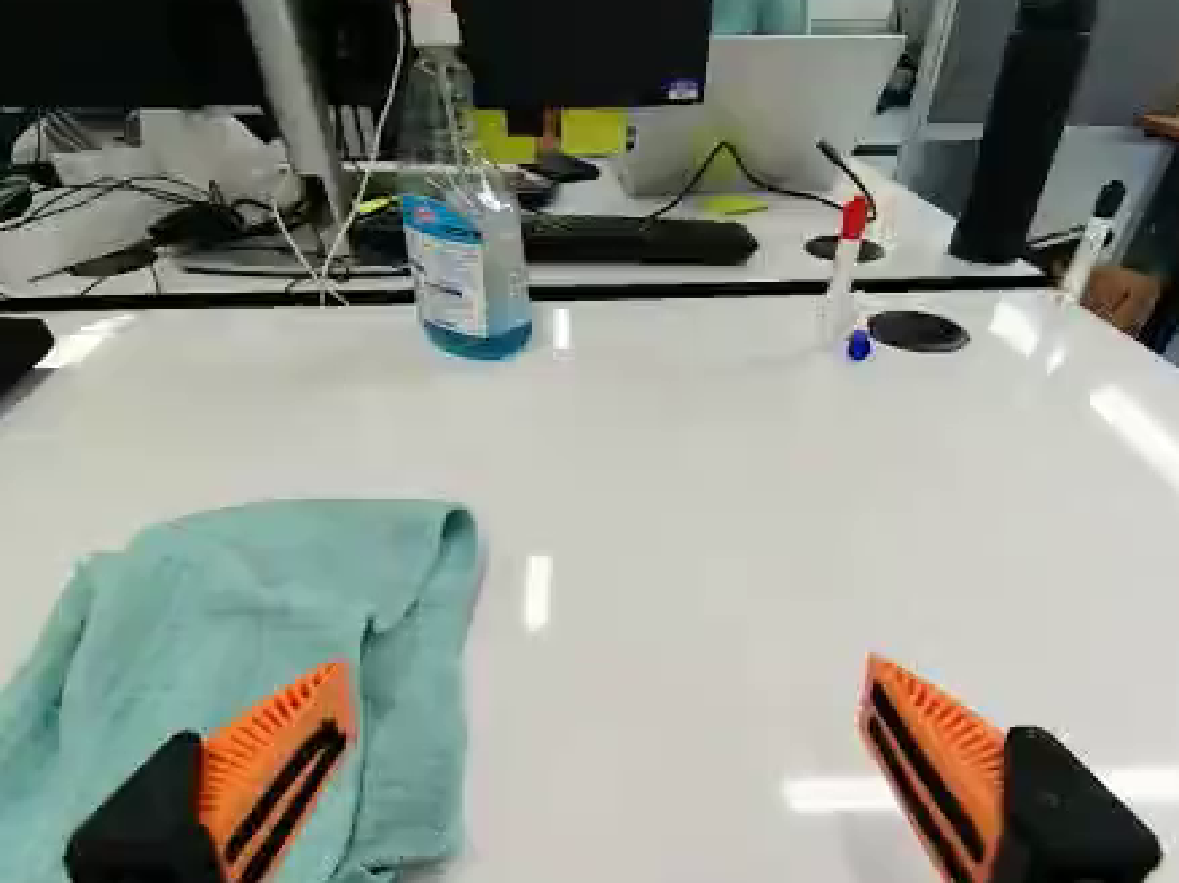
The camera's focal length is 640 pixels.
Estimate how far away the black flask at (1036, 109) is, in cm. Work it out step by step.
Actual size ~ 7.1 cm
Endpoints: (993, 101), (1066, 116)
Apparent size = sqrt((1066 - 993)**2 + (116 - 101)**2) = 75 px
Distance from the camera = focal length * actual size / apparent size = 640 * 7.1 / 75 = 60.6 cm
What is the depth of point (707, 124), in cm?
82.1
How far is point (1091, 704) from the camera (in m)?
0.278
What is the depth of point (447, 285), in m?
0.509
